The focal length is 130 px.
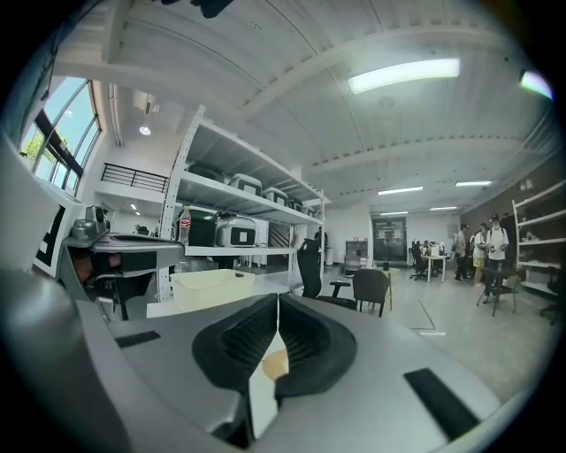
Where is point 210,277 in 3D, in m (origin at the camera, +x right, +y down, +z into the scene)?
(-0.387, 0.273, 0.674)

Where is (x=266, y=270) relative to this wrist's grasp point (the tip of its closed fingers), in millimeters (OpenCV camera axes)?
(-443, 1322, 4153)

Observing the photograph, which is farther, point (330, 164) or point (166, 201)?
point (330, 164)

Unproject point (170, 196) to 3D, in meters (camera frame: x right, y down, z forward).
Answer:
(-0.577, -0.166, 0.575)

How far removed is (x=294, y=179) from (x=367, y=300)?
5.514 ft

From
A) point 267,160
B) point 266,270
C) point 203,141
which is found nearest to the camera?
point 203,141

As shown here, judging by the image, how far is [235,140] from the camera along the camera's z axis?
889 millimetres

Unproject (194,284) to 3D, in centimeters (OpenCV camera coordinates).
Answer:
(-43.8, 28.5, 58.1)

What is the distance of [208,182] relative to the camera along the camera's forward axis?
73.9cm

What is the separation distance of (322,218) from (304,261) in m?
1.01

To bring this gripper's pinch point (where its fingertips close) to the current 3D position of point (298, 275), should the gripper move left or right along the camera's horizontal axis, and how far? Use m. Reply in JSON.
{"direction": "right", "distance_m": 0.279}

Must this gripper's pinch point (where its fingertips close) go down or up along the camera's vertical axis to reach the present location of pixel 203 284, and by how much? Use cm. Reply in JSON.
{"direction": "down", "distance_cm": 24.7}

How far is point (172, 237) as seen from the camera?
2.415 feet

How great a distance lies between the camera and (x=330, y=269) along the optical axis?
14.396 ft

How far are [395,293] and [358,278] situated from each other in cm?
205.6

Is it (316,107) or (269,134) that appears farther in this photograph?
(269,134)

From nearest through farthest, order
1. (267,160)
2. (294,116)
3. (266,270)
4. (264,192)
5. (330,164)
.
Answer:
(267,160), (264,192), (294,116), (330,164), (266,270)

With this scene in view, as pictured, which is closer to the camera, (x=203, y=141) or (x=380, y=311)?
(x=203, y=141)

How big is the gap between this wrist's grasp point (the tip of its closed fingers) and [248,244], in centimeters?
106.2

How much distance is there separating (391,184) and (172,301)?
483.4cm

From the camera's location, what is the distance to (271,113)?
61.29 inches

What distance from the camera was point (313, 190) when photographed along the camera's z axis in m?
1.84

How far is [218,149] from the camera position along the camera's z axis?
1.00m

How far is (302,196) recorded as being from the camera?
2112 millimetres

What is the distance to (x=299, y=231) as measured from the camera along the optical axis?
235.4 centimetres

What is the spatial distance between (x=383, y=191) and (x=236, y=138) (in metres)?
3.59

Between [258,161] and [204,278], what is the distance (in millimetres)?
1074
